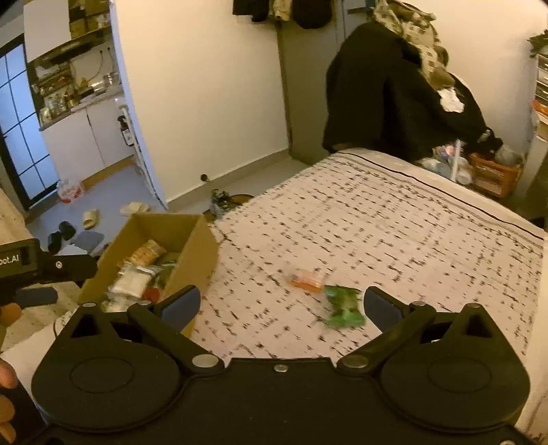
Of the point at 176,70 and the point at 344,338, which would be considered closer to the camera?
the point at 344,338

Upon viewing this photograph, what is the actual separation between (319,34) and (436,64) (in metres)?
0.790

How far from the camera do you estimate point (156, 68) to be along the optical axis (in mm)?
929

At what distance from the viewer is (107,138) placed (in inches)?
70.42

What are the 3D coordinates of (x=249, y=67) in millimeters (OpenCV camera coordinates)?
(-177, -885, 1231)

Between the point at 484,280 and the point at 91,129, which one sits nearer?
the point at 484,280

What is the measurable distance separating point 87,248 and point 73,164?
3.682ft

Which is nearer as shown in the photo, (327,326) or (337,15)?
(327,326)

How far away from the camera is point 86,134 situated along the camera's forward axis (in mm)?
1643

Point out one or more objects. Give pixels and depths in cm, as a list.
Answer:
- cardboard box (195,253): 32.9 cm
- dark coat (387,89): 50.1 cm
- bed (377,219): 43.3 cm
- small orange packet (307,281): 34.8 cm
- green packet (344,305): 29.2 cm

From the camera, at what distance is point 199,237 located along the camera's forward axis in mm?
342

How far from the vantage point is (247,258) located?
41.2 centimetres

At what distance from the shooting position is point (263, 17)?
102.7 centimetres

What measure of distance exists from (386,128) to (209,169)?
106.6 centimetres

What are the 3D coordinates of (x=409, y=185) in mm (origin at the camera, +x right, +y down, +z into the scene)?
(274, -87, 496)

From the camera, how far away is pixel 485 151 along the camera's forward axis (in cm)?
51.0

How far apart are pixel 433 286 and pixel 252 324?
0.255m

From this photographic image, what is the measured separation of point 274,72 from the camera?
1.339m
